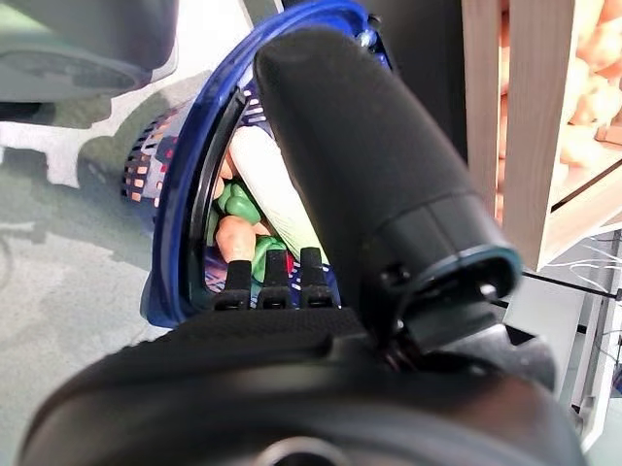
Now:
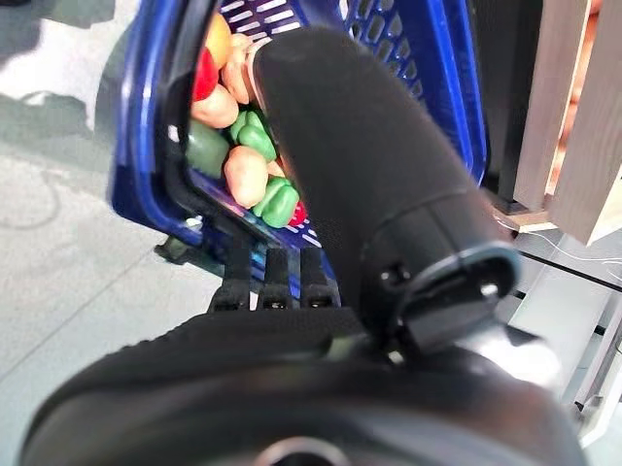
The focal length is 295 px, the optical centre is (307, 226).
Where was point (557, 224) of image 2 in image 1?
hidden
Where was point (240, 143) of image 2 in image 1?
[228, 213]
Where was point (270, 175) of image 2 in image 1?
[257, 235]
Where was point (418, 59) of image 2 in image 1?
hidden
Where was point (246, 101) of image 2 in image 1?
[230, 176]
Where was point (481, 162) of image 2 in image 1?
hidden
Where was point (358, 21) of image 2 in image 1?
hidden
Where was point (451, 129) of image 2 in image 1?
hidden
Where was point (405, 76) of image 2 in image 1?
hidden
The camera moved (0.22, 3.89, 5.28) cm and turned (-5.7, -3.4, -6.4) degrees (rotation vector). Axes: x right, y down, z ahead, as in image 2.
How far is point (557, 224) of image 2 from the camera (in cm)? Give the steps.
In image 1: hidden, so can't triangulate
Estimated depth ≈ 42.8 cm
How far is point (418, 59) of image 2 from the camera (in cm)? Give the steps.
In image 1: hidden, so can't triangulate
Estimated depth ≈ 32.5 cm
